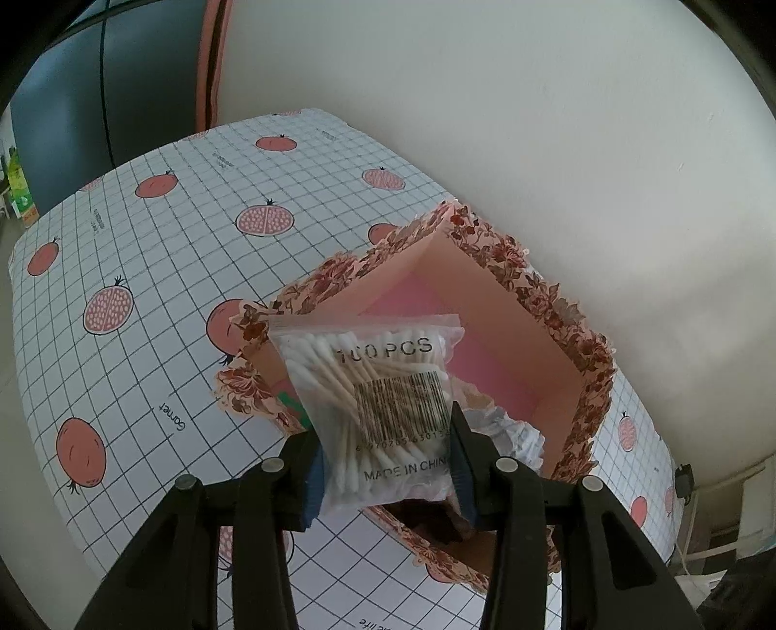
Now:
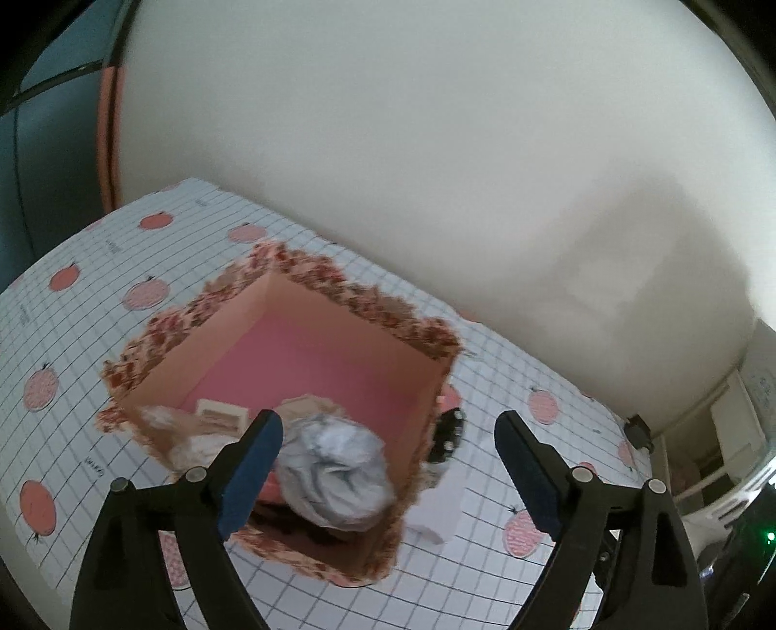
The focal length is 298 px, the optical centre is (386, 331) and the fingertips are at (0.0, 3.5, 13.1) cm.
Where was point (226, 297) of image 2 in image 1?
[396, 250]
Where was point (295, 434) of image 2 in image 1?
[496, 430]
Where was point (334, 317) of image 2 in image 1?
[491, 297]
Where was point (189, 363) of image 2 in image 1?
[332, 316]
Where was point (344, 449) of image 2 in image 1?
[532, 453]
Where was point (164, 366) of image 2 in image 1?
[310, 315]
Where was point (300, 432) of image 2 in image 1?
[504, 430]
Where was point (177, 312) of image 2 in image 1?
[351, 258]
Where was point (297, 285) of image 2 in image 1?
[466, 255]
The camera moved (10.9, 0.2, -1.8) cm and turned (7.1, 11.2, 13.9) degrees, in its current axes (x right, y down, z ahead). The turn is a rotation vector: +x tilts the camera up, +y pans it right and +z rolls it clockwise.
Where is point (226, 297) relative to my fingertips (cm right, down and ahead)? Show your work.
In image 1: (396, 250)
Lens distortion: too large to triangulate
Depth by eye ≈ 27.3 cm
Right of the camera ≈ -16.4 cm
Down from the camera ≈ -3.6 cm
Offset = (right, down, depth) - fingertips = (-16.4, -3.6, 27.3) - (0.0, 3.5, 13.1) = (-16.4, -7.1, 14.2) cm
If I closed now, would that point be between the fingertips? no
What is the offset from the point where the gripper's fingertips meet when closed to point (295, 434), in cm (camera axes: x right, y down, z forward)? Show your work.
In image 1: (496, 430)
Lens distortion: too large to triangulate
Depth by eye ≈ 18.9 cm
Right of the camera ≈ -6.3 cm
Down from the camera ≈ 7.1 cm
Offset = (right, down, depth) - fingertips = (-6.3, 7.1, 18.9) - (0.0, 3.5, 13.1) = (-6.3, 3.6, 5.8) cm
If I closed now, would that point be between the fingertips? no
